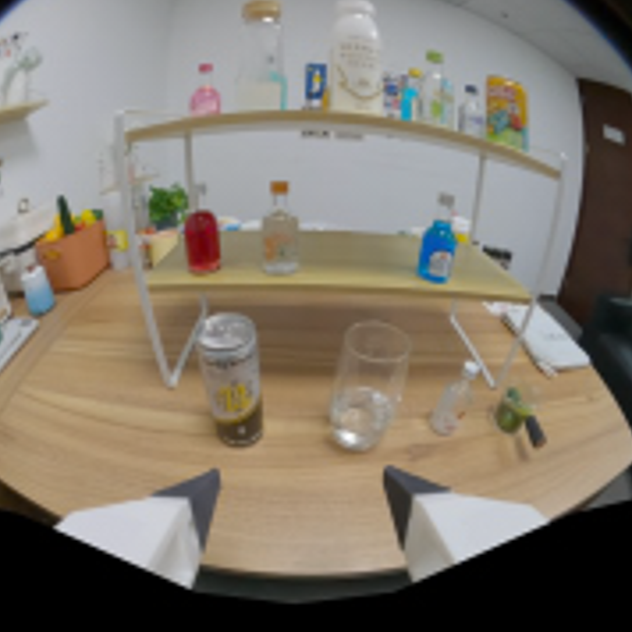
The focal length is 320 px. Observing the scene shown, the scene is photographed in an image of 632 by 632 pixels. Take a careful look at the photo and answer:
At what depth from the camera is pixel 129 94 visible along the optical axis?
110.1 cm

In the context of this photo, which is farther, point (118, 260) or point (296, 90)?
point (296, 90)

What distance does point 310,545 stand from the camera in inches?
8.88

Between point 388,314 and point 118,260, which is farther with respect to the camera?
point 118,260

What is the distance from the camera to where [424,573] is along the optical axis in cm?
6.9

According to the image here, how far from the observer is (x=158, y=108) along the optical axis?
1.466 metres

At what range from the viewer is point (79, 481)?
0.769 feet

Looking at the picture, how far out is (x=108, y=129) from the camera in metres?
1.031

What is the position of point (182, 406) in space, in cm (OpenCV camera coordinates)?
(-16.9, 11.6, 35.9)

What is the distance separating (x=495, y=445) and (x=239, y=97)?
0.481m

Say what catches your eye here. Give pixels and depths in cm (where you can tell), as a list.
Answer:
- wooden table (484, 477): 28.4 cm
- soda can (229, 381): 26.0 cm
- nearly empty glass (367, 385)

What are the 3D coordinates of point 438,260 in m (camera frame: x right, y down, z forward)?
(0.134, -0.060, 0.317)

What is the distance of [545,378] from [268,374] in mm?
479

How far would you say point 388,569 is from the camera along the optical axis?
0.675 ft

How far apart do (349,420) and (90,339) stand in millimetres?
481

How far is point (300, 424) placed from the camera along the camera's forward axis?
0.353 meters

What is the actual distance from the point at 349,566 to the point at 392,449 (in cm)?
14.8

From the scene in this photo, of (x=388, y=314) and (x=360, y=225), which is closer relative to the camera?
(x=388, y=314)
